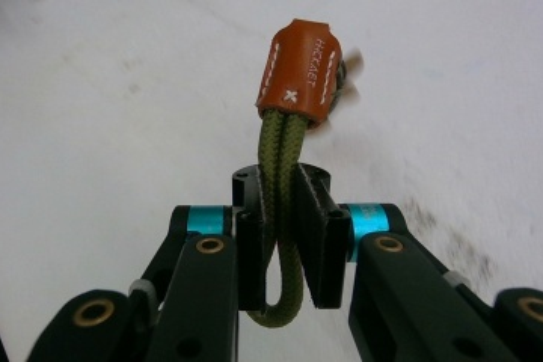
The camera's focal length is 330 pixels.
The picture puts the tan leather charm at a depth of 8.9 centimeters.
